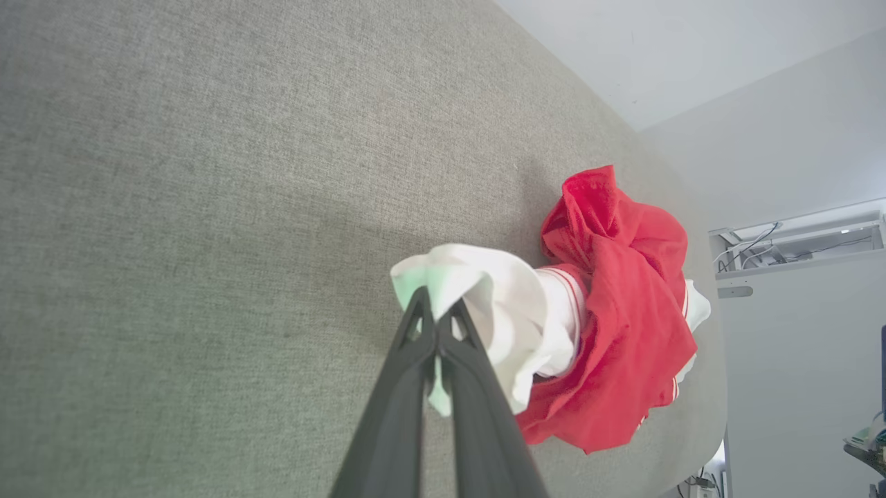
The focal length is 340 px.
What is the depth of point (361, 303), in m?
0.170
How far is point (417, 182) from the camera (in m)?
0.201
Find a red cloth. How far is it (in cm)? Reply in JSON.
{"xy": [635, 369], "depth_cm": 19.4}
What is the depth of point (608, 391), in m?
0.180
